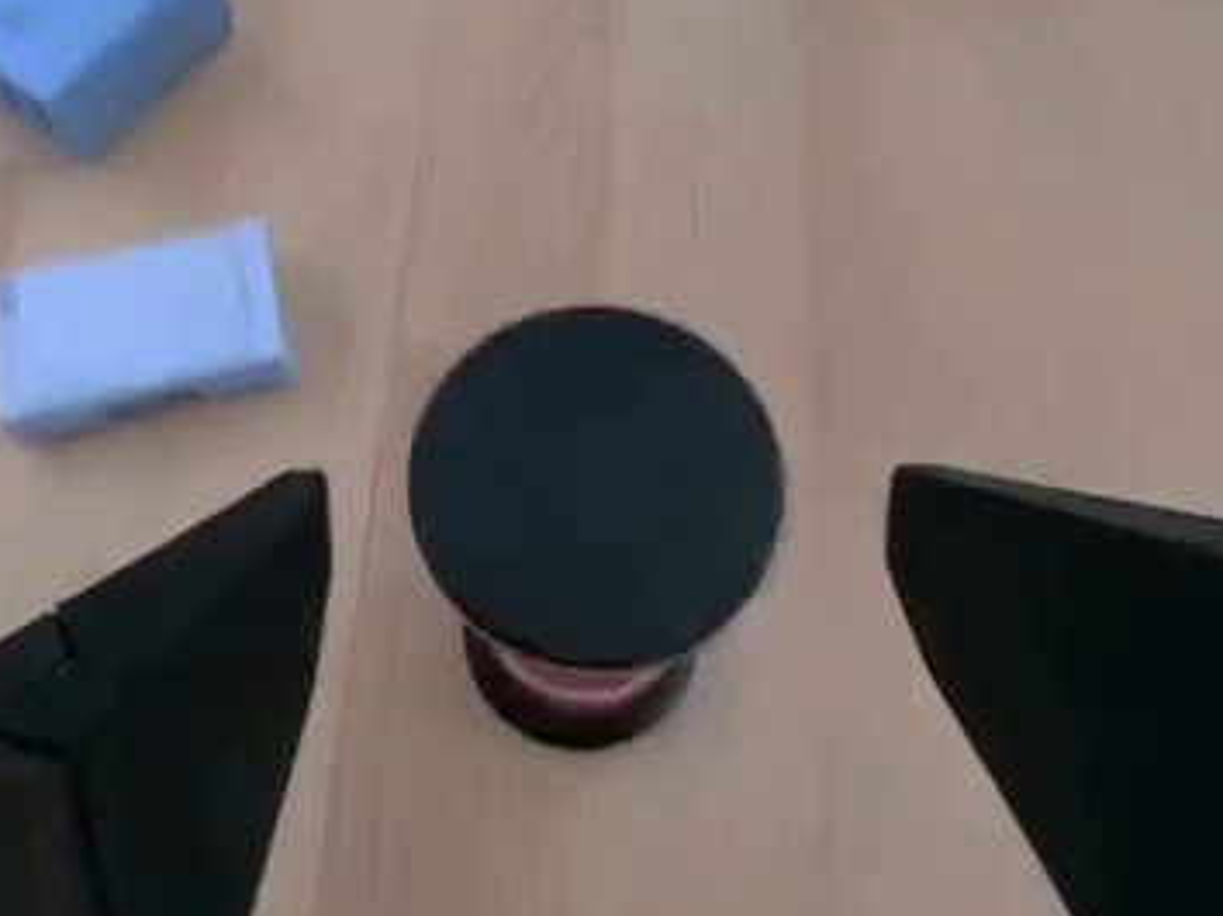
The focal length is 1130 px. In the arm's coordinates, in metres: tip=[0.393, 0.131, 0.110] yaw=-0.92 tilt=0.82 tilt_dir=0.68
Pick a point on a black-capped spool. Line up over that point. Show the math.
Black-capped spool: at (595, 468)
Where the gripper would land: (612, 580)
Gap right in the picture ≈ -0.002 m
Gap up in the picture ≈ 0.014 m
Picture right, in the arm's axes = (cos(yaw), sin(yaw)) = (cos(-0.92), sin(-0.92)) = (0.606, -0.796)
Picture up, in the arm's axes = (-sin(yaw), cos(yaw)) = (0.796, 0.606)
Move = gap right × picture right + gap up × picture up = -0.002 × (0.606, -0.796) + 0.014 × (0.796, 0.606) = (0.010, 0.010) m
Target = tip + move = (0.393, 0.131) + (0.010, 0.010) = (0.403, 0.141) m
Distance to move = √(0.010² + 0.010²) = 0.014 m
Already lined up (within 0.02 m)? 0.014 < 0.02, so yes
